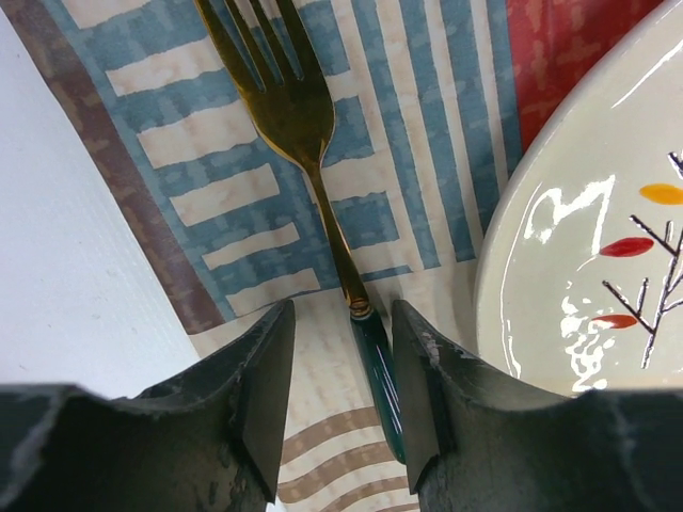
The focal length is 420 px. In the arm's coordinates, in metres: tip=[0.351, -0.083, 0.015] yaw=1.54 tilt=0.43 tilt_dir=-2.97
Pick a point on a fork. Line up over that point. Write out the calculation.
Fork: at (290, 107)
Where the gripper would land: (341, 307)
Gap right in the image ≈ -0.012 m
Gap up in the image ≈ 0.070 m
Image right, in the arm's axes = (cos(yaw), sin(yaw)) = (cos(1.54), sin(1.54)) = (0.031, 1.000)
Image up, in the arm's axes = (-sin(yaw), cos(yaw)) = (-1.000, 0.031)
Move = gap right · image right + gap up · image up = -0.012 · (0.031, 1.000) + 0.070 · (-1.000, 0.031) = (-0.070, -0.010) m
Goal = tip + move = (0.351, -0.083) + (-0.070, -0.010) = (0.281, -0.093) m
Length of the move = √((-0.070)² + (-0.010)²) = 0.071 m
Already lined up (within 0.02 m)? 0.071 ≥ 0.02, so no
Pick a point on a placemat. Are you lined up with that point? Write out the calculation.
Placemat: at (444, 85)
Where the gripper would land: (341, 307)
Gap right in the image ≈ 0.030 m
Gap up in the image ≈ 0.075 m
Image right, in the arm's axes = (cos(yaw), sin(yaw)) = (cos(1.54), sin(1.54)) = (0.031, 1.000)
Image up, in the arm's axes = (-sin(yaw), cos(yaw)) = (-1.000, 0.031)
Move = gap right · image right + gap up · image up = 0.030 · (0.031, 1.000) + 0.075 · (-1.000, 0.031) = (-0.074, 0.032) m
Goal = tip + move = (0.351, -0.083) + (-0.074, 0.032) = (0.277, -0.051) m
Length of the move = √((-0.074)² + 0.032²) = 0.081 m
Lined up (within 0.02 m)? 0.081 ≥ 0.02, so no
